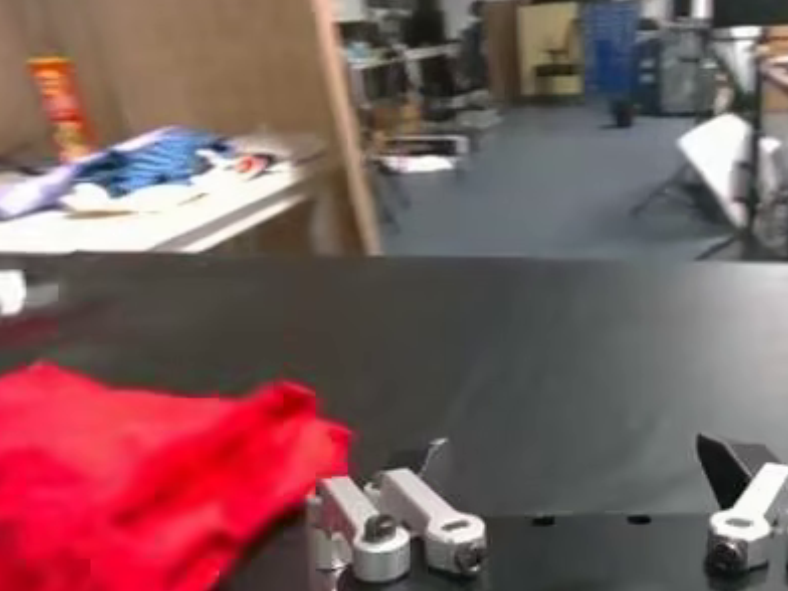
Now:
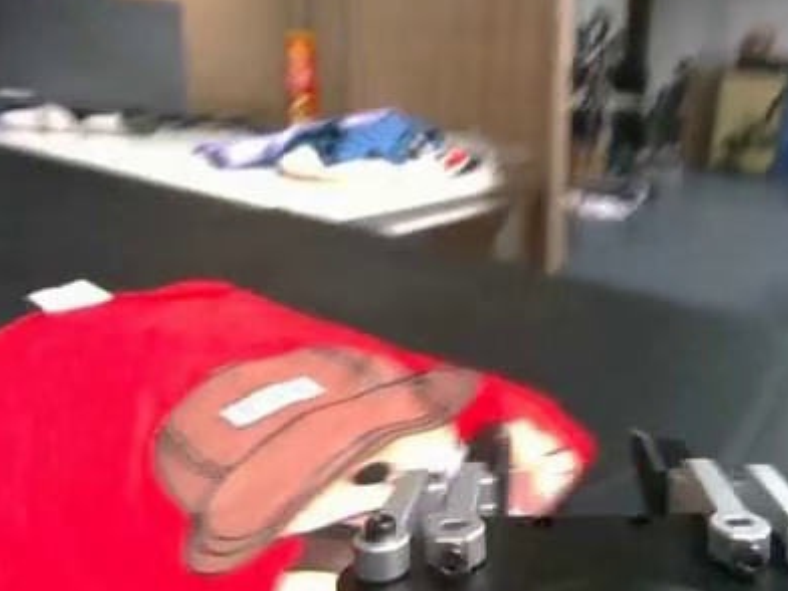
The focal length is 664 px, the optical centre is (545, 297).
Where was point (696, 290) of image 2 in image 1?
[526, 225]
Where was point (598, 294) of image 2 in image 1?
[369, 271]
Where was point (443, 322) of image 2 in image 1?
[243, 324]
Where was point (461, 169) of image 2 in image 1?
[257, 173]
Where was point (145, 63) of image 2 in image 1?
out of view
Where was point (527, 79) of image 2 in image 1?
[305, 64]
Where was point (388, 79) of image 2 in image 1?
[162, 87]
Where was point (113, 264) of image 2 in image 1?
out of view
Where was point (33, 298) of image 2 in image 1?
out of view
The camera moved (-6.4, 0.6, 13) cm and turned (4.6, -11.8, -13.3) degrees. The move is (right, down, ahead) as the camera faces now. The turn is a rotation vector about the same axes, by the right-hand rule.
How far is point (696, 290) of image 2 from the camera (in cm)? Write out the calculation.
Same point in image 1: (526, 225)
Lens distortion: small
Corrected for the turn = (526, 225) rotated by (-4.6, 11.8, 13.3) degrees = (674, 291)
Shift in x = 674 - 696 = -22 px
Pixels from centre = 674 - 545 = 129 px
Depth = (focal length * move right - pixels from centre * move ahead) / shift = (664 * (-6.4) - 129 * 13) / (-22) = (-4249.6 - 1677) / (-22) = -5926.6 / (-22) = 269.4 cm
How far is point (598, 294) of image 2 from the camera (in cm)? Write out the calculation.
Same point in image 1: (369, 271)
Lens distortion: small
Corrected for the turn = (369, 271) rotated by (-4.6, 11.8, 13.3) degrees = (513, 301)
Shift in x = 513 - 598 = -85 px
Pixels from centre = 513 - 545 = -32 px
Depth = (focal length * move right - pixels from centre * move ahead) / shift = (664 * (-6.4) - (-32) * 13) / (-85) = (-4249.6 - (-416)) / (-85) = -3833.6 / (-85) = 45.1 cm
